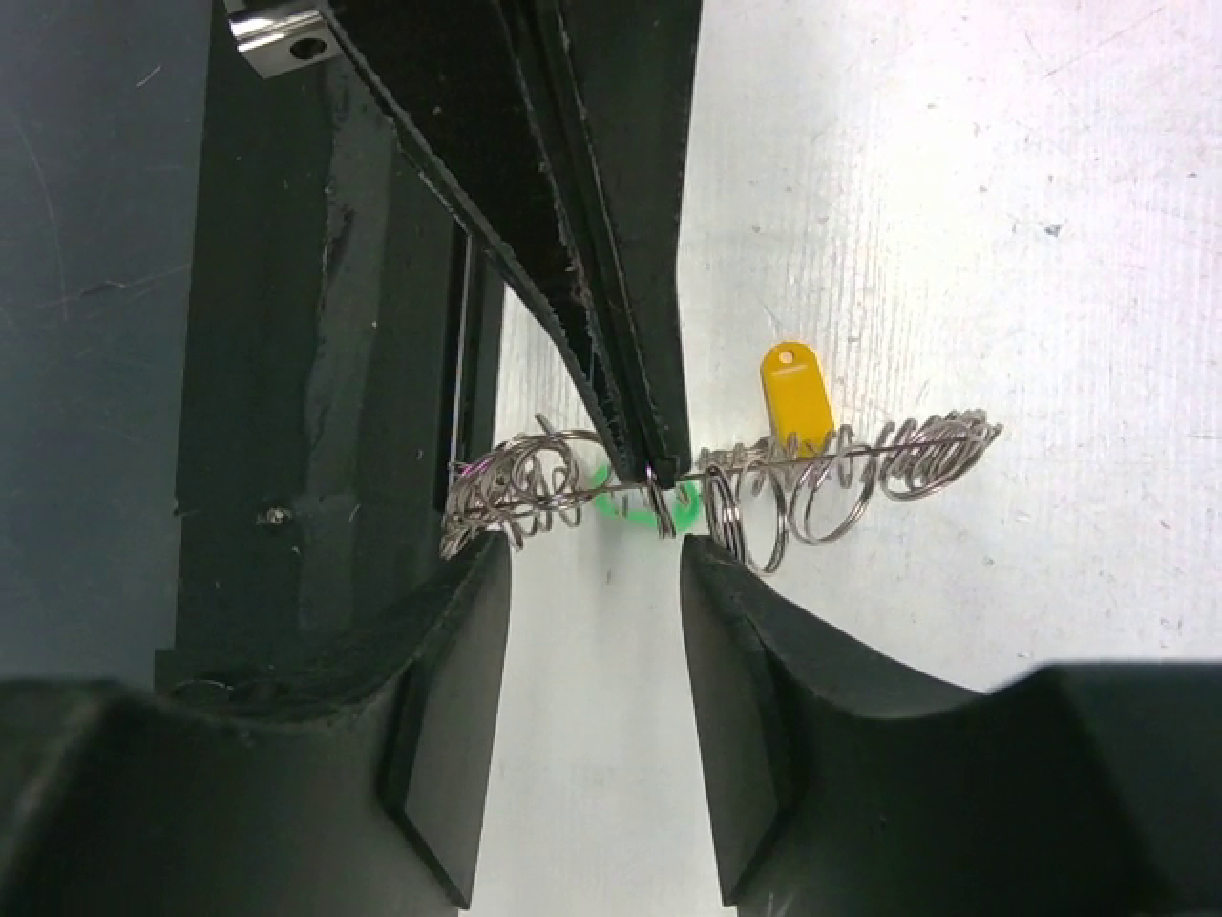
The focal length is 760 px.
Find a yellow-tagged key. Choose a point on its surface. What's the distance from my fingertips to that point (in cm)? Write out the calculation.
Where the fingertips would meet: at (592, 550), depth: about 14.9 cm
Yellow-tagged key: at (799, 405), depth: about 30.5 cm
Forward = object depth - fingertip depth = 30.5 - 14.9 = 15.6 cm
Right of the fingertips: about 8.1 cm
Down from the fingertips: about -3.9 cm
Straight-line distance = sqrt(forward^2 + right^2 + down^2) = sqrt(15.6^2 + 8.1^2 + (-3.9)^2) = 18.0 cm
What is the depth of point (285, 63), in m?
0.12
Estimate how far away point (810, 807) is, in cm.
6.1
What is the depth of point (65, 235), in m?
0.37
